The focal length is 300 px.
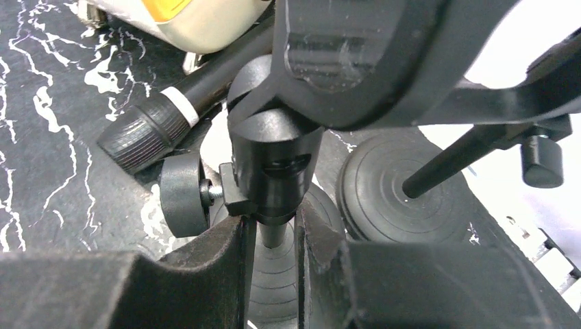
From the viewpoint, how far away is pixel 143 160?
222 millimetres

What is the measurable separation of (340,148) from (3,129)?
292mm

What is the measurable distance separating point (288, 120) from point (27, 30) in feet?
1.201

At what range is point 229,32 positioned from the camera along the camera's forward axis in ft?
0.834

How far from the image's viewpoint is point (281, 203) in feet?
0.340

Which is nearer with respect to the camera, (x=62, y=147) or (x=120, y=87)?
(x=62, y=147)

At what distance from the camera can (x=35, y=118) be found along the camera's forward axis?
0.259 m

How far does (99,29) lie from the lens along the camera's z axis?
30.2 centimetres

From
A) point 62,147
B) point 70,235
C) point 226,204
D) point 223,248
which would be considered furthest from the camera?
point 62,147

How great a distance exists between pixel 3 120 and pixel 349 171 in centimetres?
30.2

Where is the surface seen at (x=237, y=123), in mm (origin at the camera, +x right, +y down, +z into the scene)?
(-14, -11, 77)

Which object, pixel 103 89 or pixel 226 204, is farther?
pixel 103 89

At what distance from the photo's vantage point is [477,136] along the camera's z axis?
153mm

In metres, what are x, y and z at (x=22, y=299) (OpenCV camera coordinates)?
(-0.028, 0.014, 0.031)

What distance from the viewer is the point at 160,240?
0.227m

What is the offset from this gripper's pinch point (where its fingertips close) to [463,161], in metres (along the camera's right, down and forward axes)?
(0.107, -0.021, 0.021)

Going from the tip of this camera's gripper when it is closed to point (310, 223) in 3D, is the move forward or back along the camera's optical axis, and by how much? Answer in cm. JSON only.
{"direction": "back", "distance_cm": 4.5}

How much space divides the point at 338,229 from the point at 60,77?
0.955 ft

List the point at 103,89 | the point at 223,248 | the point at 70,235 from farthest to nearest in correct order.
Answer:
the point at 103,89, the point at 70,235, the point at 223,248

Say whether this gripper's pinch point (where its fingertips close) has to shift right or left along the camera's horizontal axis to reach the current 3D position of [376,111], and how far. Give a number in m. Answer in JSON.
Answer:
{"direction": "right", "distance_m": 0.021}

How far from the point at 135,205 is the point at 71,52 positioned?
17.8 centimetres

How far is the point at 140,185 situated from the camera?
24.2 cm

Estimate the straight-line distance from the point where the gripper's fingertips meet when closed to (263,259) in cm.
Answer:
8.5

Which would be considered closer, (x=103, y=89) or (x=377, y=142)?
(x=377, y=142)

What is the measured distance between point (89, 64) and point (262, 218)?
278mm

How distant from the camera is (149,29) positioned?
21.0cm

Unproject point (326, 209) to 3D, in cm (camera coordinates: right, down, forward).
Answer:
(2.9, 3.4, 24.4)
